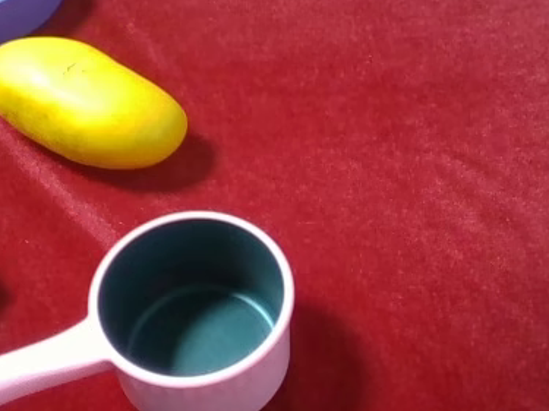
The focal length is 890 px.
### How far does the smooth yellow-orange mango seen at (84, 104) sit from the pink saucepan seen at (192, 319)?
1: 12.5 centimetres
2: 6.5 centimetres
1

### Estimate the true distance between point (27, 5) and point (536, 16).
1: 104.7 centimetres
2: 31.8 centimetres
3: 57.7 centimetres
2

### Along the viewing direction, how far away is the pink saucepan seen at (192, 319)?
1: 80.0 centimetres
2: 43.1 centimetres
2

